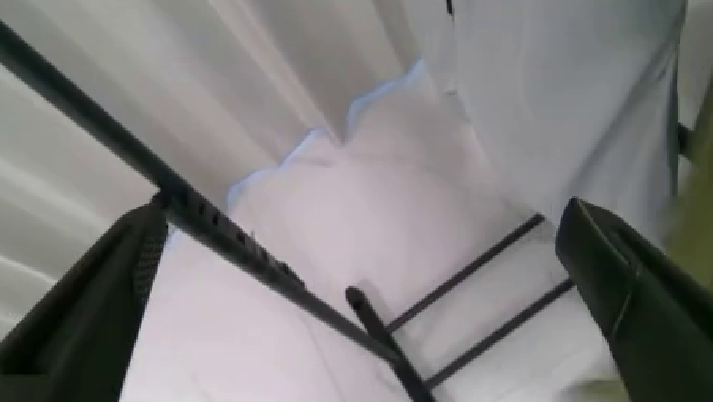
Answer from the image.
Seen from the camera, the point at (699,46) lies at a depth of 45 inches.
The point at (296,250) has a depth from the camera of 50 inches.
From the lens, the point at (487,59) is about 20 inches away.
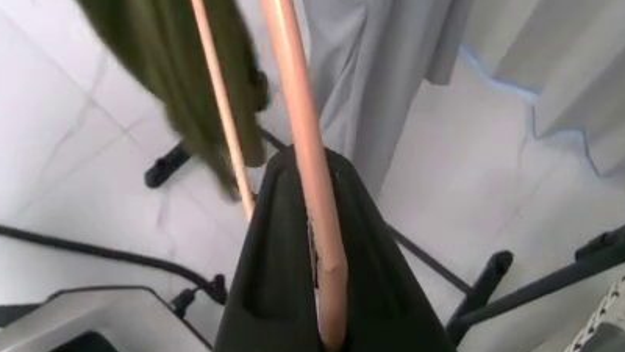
Seen from the camera, the point at (455,199) lies at a depth of 48 inches.
The point at (13,169) has a depth from the camera of 44 inches.
From the lens, the point at (77,216) is about 43 inches away.
